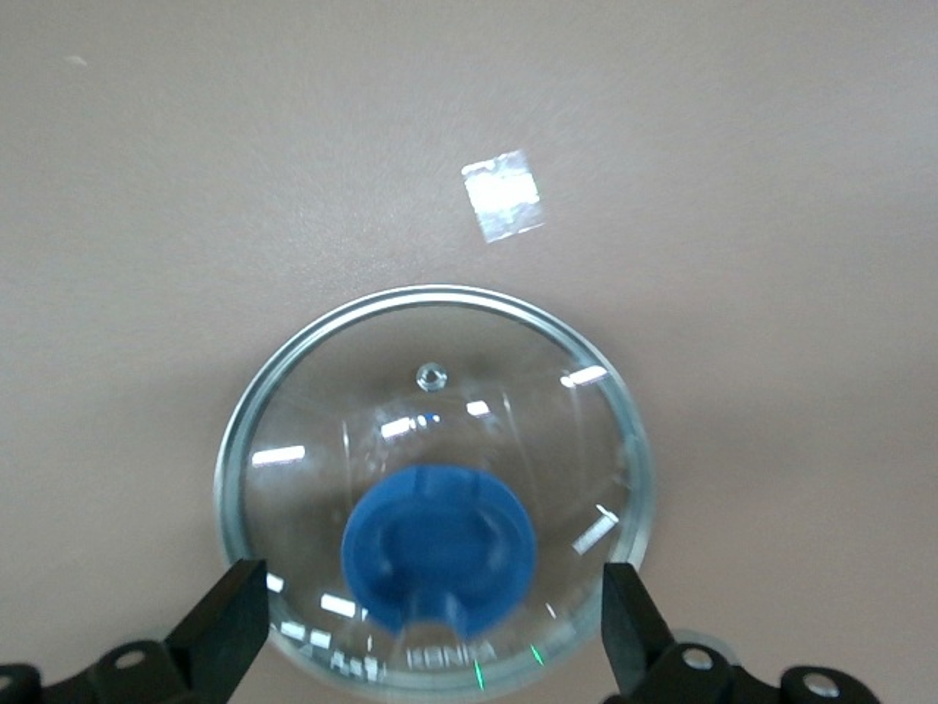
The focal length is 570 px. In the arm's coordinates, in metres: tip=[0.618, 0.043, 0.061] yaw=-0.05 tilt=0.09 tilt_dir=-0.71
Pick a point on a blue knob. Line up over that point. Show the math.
Blue knob: pixel (440, 550)
Going straight down, the gripper lands at: (437, 534)
Gap right in the image ≈ 0.001 m
Gap up in the image ≈ -0.006 m
Image right, in the arm's axes = (cos(yaw), sin(yaw)) = (cos(-0.05), sin(-0.05)) = (0.999, -0.050)
Image up, in the arm's axes = (-sin(yaw), cos(yaw)) = (0.050, 0.999)
Move = gap right × image right + gap up × image up = 0.001 × (0.999, -0.050) + (-0.006) × (0.050, 0.999) = (0.001, -0.006) m
Goal = tip + move = (0.618, 0.043) + (0.001, -0.006) = (0.619, 0.037) m
Distance to move = √(0.001² + (-0.006)²) = 0.006 m
Lined up before the move (within 0.02 m)? 0.006 < 0.02, so yes
